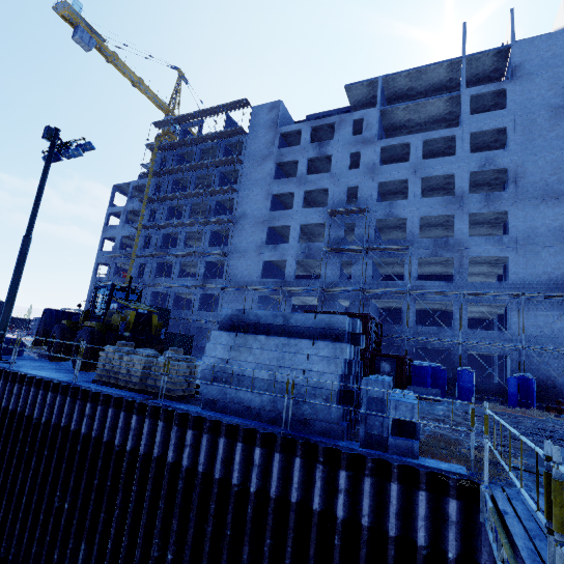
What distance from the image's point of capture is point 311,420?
26.0ft

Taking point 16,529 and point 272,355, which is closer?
point 272,355

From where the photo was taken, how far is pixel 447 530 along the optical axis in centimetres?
580

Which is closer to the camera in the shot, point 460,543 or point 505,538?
point 505,538

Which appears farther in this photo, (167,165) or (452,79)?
(167,165)

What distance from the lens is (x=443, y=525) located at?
5.89 meters

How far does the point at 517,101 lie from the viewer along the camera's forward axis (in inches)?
1180

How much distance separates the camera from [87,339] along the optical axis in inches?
542

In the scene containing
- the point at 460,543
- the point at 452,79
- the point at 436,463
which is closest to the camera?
the point at 460,543

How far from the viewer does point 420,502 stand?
6047mm

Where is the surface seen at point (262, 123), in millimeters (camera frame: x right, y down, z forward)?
(-2426, -19748, 41984)

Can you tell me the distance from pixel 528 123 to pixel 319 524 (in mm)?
35711

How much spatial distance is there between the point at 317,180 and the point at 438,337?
20231 mm

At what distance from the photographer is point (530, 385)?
2294 centimetres

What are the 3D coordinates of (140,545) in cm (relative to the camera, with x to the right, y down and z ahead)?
(-358, 668, 823)

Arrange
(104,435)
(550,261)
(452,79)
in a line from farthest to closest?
(452,79)
(550,261)
(104,435)

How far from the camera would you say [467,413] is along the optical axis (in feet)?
53.3

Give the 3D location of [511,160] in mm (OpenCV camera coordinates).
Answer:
(19829, -10497, 28993)

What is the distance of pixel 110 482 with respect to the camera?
29.9 ft

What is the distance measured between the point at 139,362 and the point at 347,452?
7477 millimetres

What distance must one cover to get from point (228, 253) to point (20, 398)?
28.7m

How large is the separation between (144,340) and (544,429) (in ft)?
58.5

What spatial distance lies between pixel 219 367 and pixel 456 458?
6181mm
